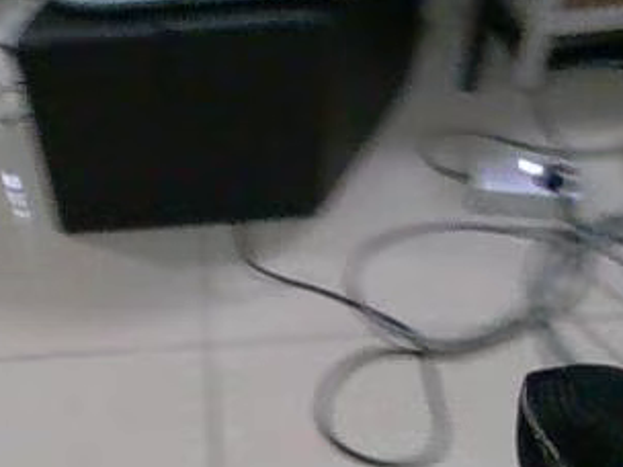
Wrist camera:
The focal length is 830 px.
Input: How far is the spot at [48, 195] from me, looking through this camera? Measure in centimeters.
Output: 117.2 centimeters
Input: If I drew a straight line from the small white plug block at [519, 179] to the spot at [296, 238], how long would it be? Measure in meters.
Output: 0.294 meters
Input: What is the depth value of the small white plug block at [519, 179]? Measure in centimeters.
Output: 113.1 centimeters
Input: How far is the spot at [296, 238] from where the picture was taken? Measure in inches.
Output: 43.3 inches
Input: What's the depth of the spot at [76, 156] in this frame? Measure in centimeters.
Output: 102.7 centimeters
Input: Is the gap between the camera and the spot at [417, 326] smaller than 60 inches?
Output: yes
